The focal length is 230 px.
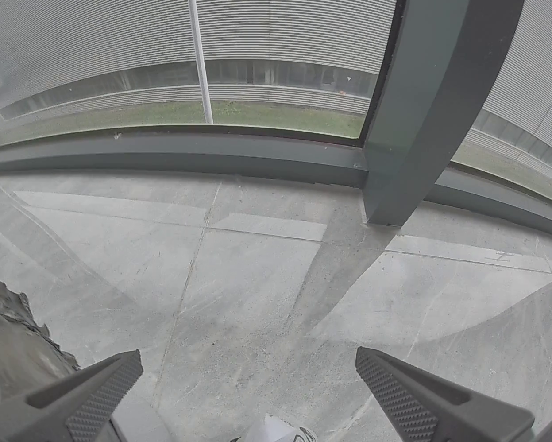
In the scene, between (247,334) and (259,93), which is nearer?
(247,334)

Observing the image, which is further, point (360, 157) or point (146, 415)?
point (360, 157)

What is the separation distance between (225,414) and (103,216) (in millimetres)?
358

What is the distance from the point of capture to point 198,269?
0.957 ft

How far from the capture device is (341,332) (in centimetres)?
26.1

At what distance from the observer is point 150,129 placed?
0.403 meters

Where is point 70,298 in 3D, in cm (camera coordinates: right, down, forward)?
(-29.8, 11.0, 24.2)

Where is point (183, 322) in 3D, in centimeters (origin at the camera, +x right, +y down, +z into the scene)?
(-11.2, 12.4, 24.9)

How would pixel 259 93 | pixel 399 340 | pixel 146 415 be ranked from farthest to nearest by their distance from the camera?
1. pixel 259 93
2. pixel 399 340
3. pixel 146 415

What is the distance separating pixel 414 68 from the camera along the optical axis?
0.733ft

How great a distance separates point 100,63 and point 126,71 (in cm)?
6.2

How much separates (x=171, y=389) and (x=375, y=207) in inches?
14.27

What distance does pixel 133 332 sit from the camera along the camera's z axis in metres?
0.232

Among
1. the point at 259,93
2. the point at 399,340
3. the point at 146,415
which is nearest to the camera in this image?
the point at 146,415

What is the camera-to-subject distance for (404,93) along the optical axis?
0.827ft

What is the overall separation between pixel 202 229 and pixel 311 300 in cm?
18.5

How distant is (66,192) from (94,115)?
0.181 m

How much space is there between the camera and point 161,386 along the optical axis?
0.202 m

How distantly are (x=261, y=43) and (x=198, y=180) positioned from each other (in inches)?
9.66

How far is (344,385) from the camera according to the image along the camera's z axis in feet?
0.736

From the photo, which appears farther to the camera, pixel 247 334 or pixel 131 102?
pixel 131 102

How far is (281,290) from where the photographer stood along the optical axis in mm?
286

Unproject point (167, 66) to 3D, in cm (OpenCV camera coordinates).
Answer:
(-17.5, -26.8, 32.4)
